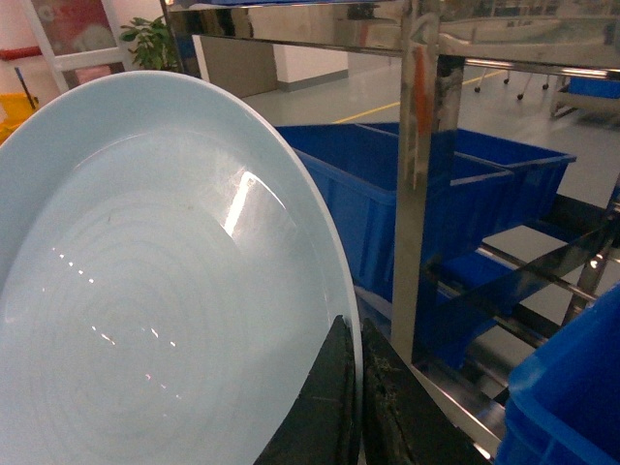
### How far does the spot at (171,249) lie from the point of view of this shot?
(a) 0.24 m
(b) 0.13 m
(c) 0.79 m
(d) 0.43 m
(b) 0.13 m

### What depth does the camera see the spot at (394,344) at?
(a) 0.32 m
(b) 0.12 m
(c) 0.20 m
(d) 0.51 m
(d) 0.51 m

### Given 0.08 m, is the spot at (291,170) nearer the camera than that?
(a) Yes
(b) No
(b) No

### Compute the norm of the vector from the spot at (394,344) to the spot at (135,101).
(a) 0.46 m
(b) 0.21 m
(a) 0.46 m

